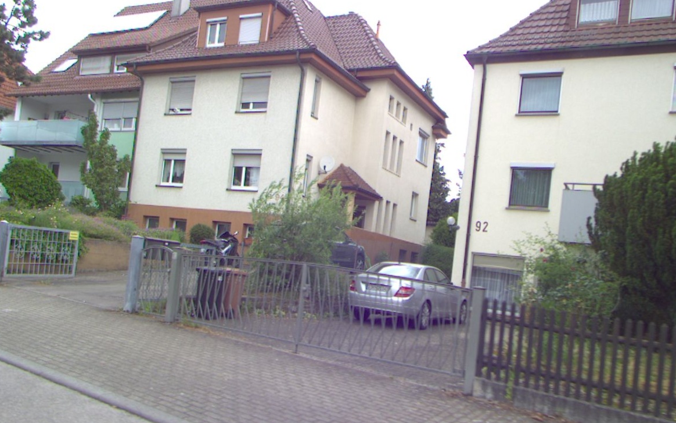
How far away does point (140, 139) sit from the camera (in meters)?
25.0

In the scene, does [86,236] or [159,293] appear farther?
[86,236]

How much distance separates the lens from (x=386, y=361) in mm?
7357

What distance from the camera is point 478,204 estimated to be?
17550 millimetres

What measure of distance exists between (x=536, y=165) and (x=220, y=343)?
11.8 meters

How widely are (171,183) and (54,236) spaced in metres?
9.68

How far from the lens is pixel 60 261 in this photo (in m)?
15.0

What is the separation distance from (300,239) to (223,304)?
2.20m

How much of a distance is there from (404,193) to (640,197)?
17266 mm

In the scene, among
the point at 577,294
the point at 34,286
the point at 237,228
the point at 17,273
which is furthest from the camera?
the point at 237,228

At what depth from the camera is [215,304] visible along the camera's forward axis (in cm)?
894

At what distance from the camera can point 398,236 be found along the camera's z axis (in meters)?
25.9

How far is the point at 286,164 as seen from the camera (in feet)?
69.5

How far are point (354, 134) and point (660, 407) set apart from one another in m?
19.6

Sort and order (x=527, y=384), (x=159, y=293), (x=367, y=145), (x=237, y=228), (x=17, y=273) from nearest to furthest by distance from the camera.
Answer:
(x=527, y=384)
(x=159, y=293)
(x=17, y=273)
(x=237, y=228)
(x=367, y=145)

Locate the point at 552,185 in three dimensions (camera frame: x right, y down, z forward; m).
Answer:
(6.25, -0.72, 16.59)

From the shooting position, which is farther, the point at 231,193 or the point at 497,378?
the point at 231,193

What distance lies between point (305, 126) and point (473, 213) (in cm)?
719

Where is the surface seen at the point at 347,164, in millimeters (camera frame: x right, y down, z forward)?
(401, -1860, 24264)

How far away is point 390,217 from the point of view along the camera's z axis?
25.0m

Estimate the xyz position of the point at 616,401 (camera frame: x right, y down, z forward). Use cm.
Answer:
(300, 197, 595)

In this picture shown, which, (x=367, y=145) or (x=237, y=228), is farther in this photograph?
(x=367, y=145)

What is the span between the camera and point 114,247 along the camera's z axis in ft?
54.0
